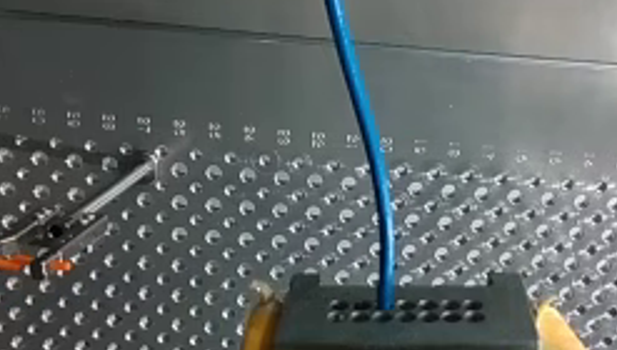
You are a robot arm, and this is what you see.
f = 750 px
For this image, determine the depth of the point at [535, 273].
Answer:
Around 44.9 cm.
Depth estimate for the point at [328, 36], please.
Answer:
42.7 cm or so.
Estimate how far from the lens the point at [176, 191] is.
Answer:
Somewhere near 45.8 cm.
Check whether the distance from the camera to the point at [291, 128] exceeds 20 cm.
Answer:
Yes.
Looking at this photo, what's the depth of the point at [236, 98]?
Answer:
About 44.2 cm.
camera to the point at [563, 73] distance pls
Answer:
The depth is 41.8 cm.
